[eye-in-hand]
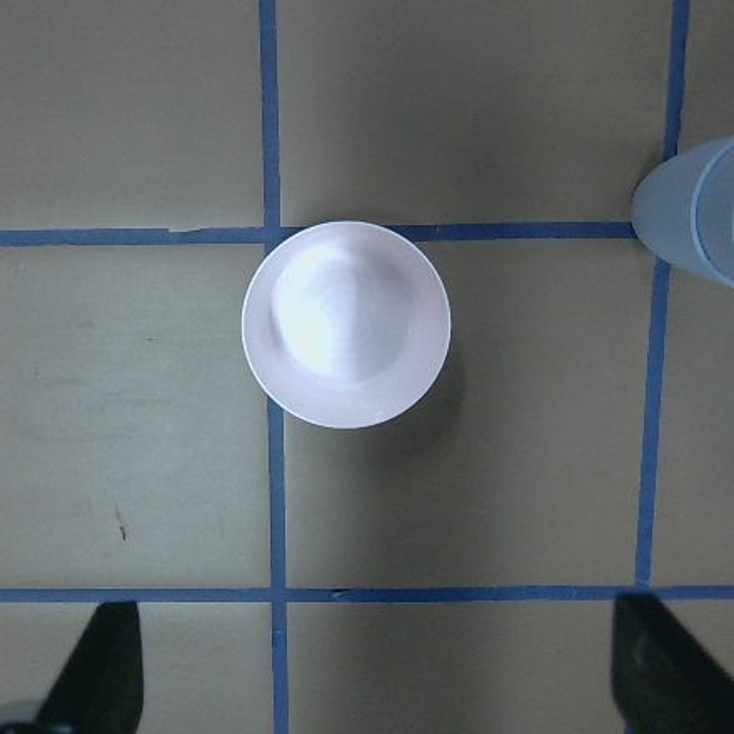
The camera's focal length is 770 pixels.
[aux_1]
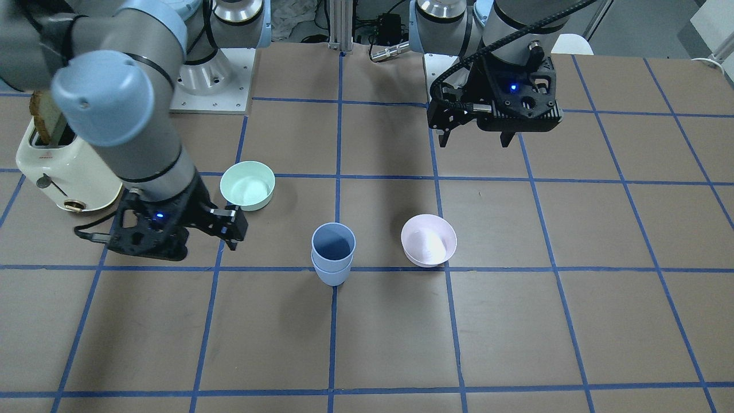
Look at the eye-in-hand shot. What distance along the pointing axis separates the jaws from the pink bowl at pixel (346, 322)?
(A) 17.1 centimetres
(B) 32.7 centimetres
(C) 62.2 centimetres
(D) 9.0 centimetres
B
